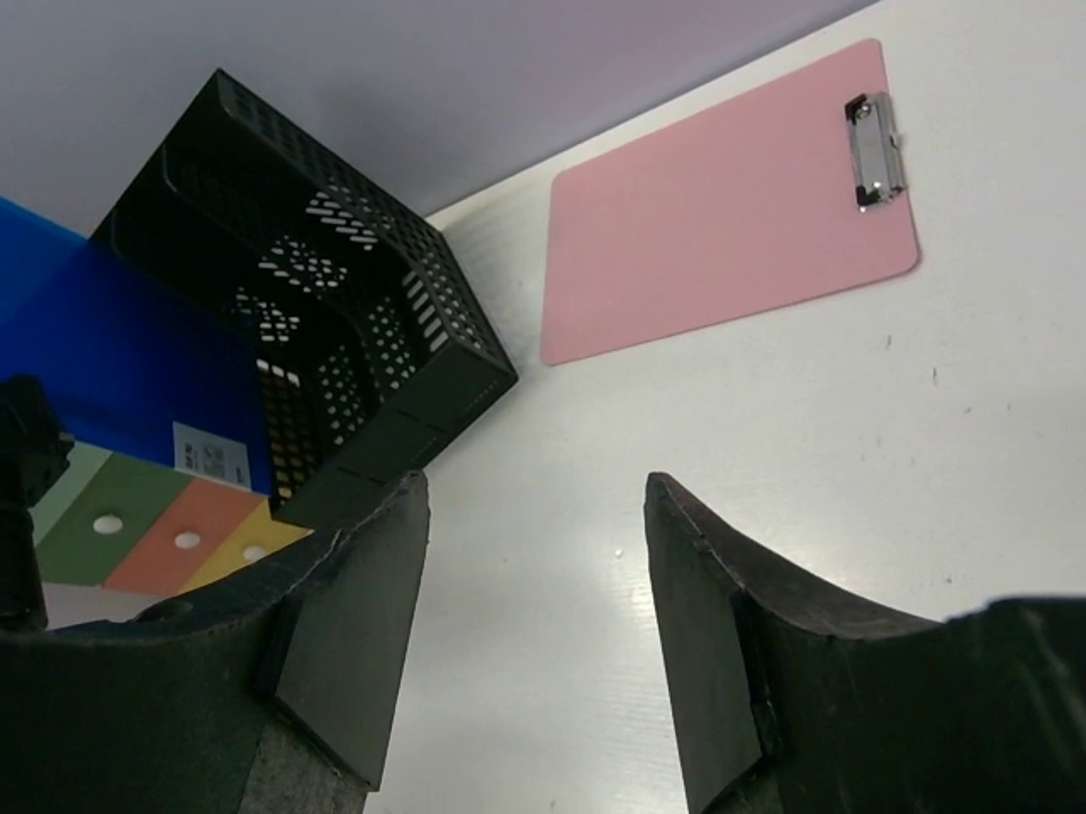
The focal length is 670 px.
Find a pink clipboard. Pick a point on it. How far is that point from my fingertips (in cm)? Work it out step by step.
Where the fingertips would meet: pixel (533, 486), depth ≈ 14.9 cm
Pink clipboard: pixel (730, 204), depth ≈ 53.6 cm
Forward = object depth - fingertip depth = 53.6 - 14.9 = 38.7 cm
Right of the fingertips ≈ 14.5 cm
Down from the fingertips ≈ -17.9 cm
Straight-line distance = sqrt(forward^2 + right^2 + down^2) = sqrt(38.7^2 + 14.5^2 + (-17.9)^2) = 45.0 cm
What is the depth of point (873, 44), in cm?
51.0
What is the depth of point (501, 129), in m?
0.672
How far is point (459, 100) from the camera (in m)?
0.641
